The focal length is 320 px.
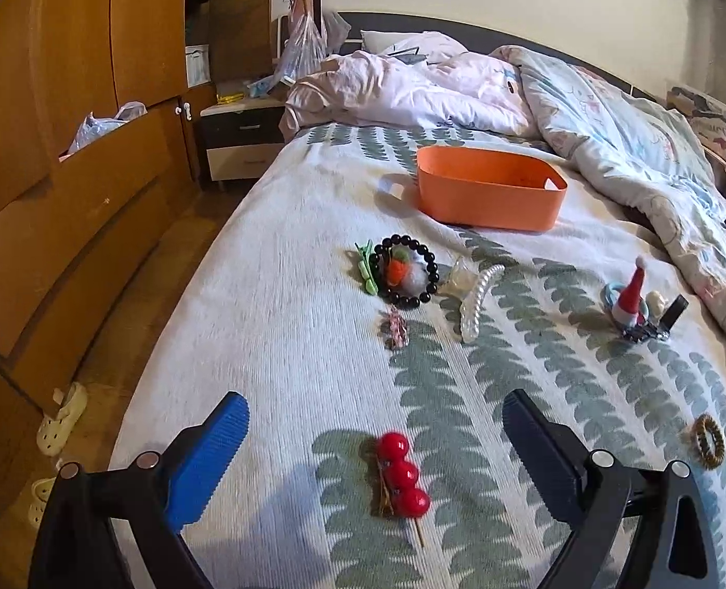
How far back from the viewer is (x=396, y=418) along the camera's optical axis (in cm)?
19.4

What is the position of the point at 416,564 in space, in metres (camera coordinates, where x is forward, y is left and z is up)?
(0.124, -0.028, -0.143)

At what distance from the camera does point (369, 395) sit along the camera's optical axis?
0.206 metres

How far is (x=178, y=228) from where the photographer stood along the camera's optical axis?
117.5 cm

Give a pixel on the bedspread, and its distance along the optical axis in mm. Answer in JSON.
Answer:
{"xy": [275, 298], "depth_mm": 270}

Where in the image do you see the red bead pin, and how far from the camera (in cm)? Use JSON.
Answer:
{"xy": [402, 477], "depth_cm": 15.1}

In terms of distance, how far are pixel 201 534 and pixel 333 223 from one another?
0.320m

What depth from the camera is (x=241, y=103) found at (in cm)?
115.7

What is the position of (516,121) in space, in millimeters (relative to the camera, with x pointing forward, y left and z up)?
(751, -437, 504)

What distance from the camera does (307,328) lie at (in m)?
0.242

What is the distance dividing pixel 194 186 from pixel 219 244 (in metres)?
1.275

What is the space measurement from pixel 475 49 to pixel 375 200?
139.4 centimetres

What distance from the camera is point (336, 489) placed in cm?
15.6

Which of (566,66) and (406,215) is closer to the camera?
(406,215)

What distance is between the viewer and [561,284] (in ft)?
0.965

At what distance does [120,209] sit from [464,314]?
0.926 metres

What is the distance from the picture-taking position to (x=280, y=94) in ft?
3.431

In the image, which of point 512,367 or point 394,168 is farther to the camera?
point 394,168
